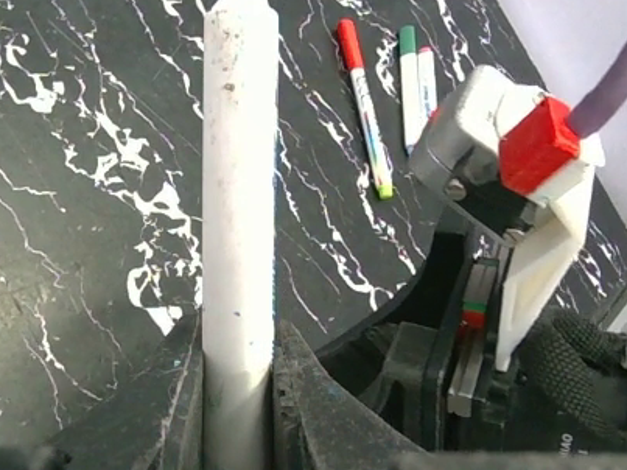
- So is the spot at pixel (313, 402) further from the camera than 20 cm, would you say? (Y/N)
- N.
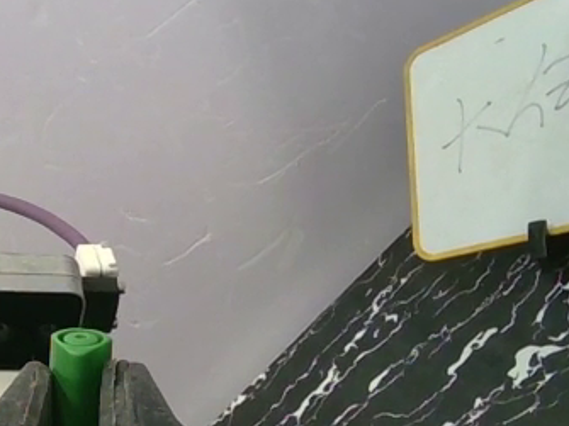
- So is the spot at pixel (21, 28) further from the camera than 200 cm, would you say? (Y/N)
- N.
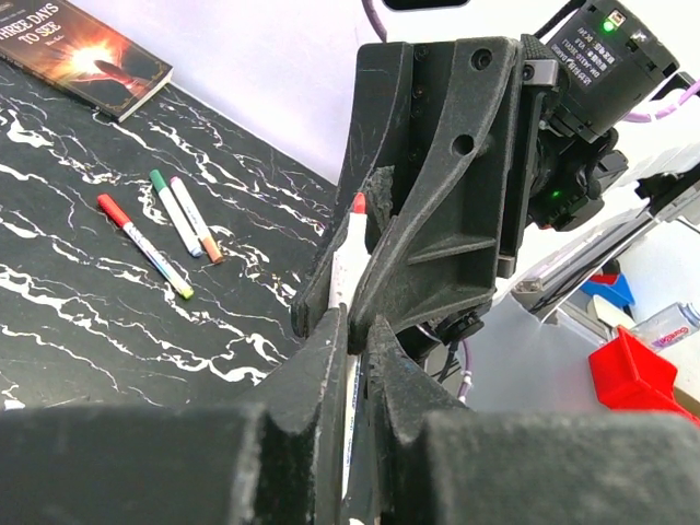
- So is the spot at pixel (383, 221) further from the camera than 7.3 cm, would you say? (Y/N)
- Y.
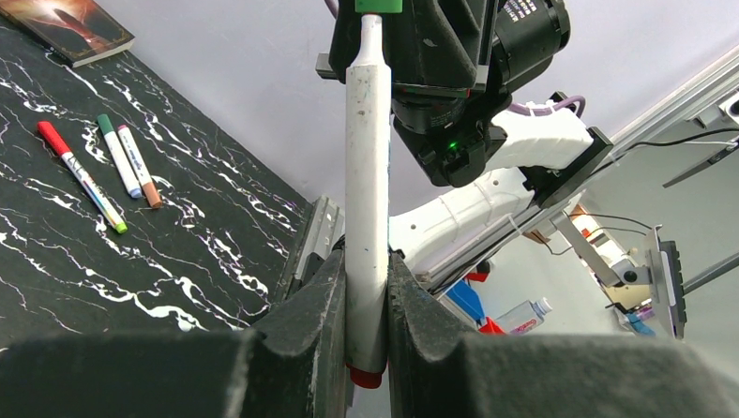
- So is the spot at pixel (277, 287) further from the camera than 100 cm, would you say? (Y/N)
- N.
